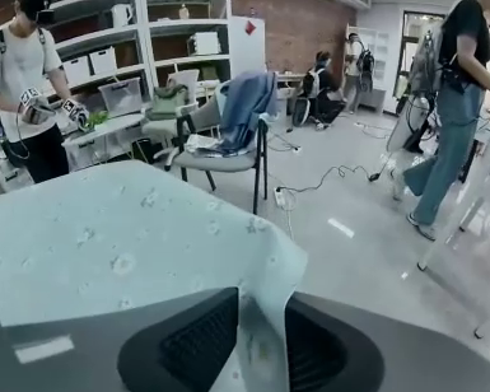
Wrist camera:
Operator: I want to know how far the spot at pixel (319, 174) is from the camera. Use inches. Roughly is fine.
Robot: The spot at pixel (319, 174) sits 66 inches from the camera.
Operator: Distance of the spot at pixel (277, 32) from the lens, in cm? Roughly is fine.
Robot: From the lens, the spot at pixel (277, 32) is about 282 centimeters away.
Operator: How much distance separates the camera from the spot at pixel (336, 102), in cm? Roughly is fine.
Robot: From where the picture was taken, the spot at pixel (336, 102) is about 257 centimeters away.
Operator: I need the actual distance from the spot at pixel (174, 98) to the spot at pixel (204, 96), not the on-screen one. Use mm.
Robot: Straight-line distance, the spot at pixel (174, 98) to the spot at pixel (204, 96): 460 millimeters.
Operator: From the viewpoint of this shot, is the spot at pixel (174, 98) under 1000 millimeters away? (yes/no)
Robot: no
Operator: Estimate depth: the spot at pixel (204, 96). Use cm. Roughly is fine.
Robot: From where the picture was taken, the spot at pixel (204, 96) is about 215 centimeters away.
